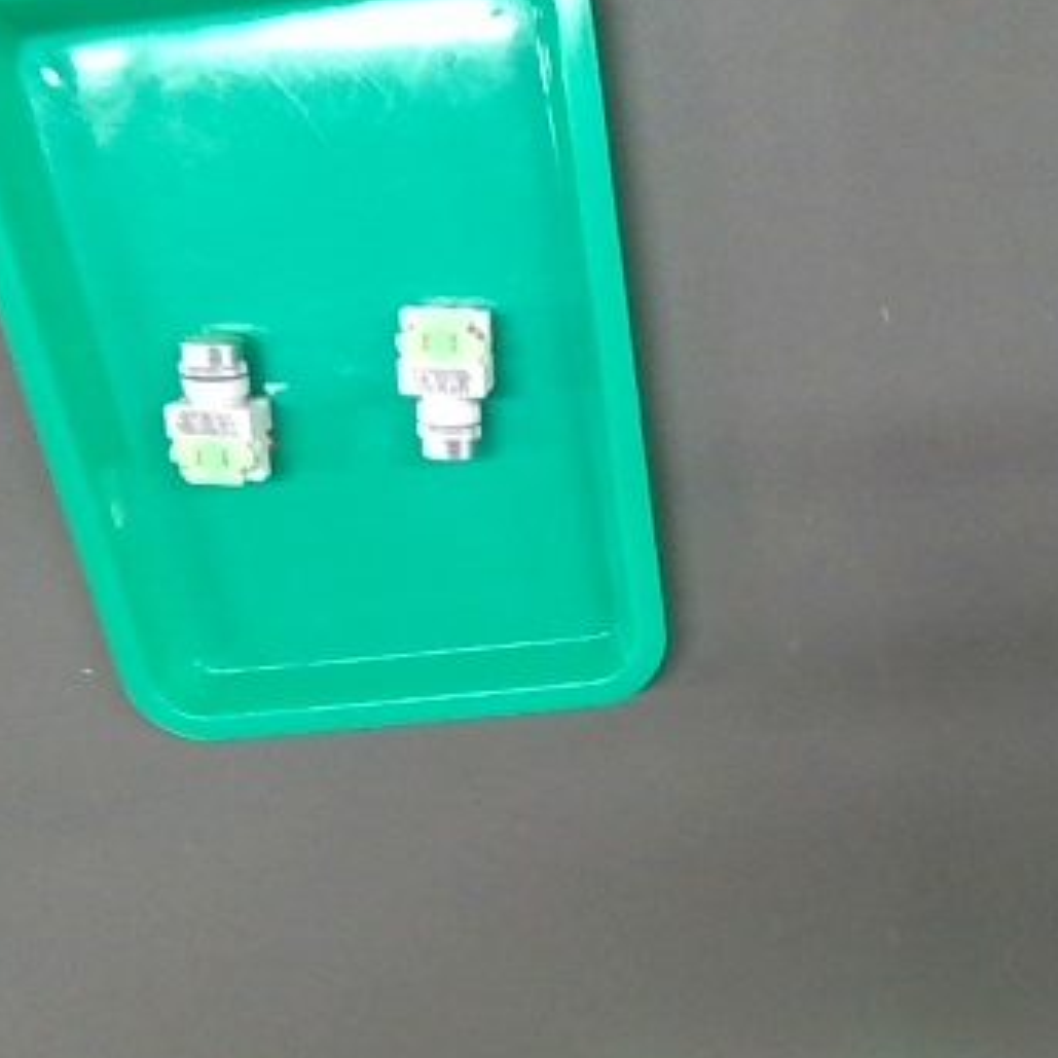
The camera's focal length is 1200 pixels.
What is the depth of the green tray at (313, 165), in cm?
51.4
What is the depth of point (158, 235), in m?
0.51
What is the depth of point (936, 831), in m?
0.64
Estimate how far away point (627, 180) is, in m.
0.50
